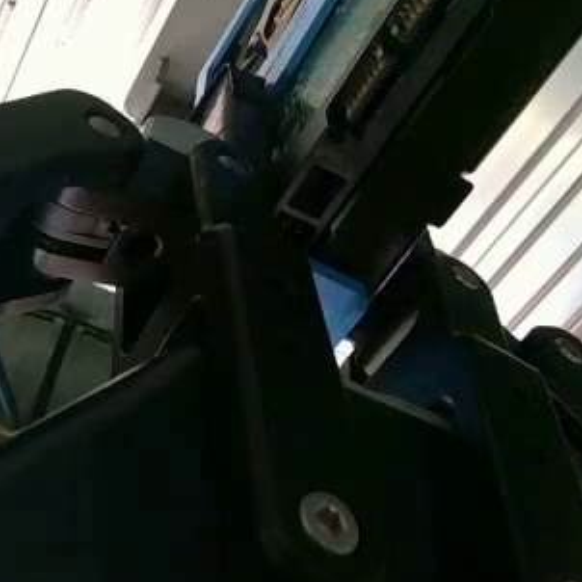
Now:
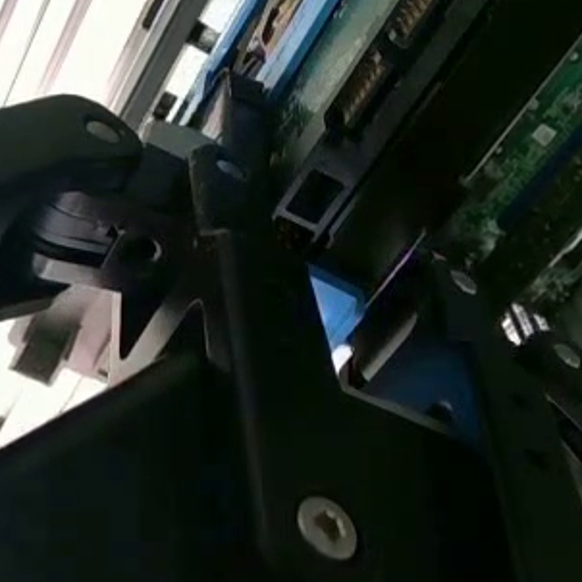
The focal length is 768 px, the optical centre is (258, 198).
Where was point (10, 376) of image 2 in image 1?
hidden
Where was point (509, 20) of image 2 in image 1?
moved
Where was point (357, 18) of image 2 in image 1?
moved
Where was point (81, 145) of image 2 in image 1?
on the gripper
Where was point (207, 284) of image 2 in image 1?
on the gripper
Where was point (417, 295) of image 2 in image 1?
on the gripper
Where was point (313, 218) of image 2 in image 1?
moved
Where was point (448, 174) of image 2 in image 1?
moved
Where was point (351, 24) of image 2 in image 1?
moved
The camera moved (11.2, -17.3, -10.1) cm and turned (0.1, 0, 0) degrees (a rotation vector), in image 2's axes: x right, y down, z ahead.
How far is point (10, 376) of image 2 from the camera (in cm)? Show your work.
Match in image 1: hidden, so can't triangulate
Depth ≈ 64.1 cm
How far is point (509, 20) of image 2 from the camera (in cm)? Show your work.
Match in image 1: it moved, so can't triangulate
Depth ≈ 11.0 cm
